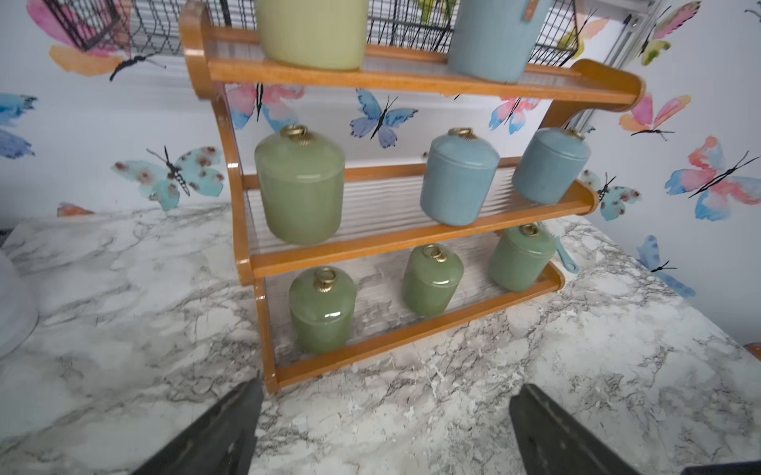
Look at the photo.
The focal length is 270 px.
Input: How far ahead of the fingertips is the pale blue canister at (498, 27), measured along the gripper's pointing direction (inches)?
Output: 8.9 in
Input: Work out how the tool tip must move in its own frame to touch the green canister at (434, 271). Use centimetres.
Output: right 6.5 cm, down 9.8 cm and forward 22.7 cm
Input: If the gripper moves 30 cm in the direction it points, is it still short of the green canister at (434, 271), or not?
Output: no
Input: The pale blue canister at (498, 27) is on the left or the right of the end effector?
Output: right
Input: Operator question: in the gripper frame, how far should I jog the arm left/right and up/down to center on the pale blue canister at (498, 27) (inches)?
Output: right 3.9 in and up 5.5 in
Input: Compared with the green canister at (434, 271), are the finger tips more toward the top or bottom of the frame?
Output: bottom
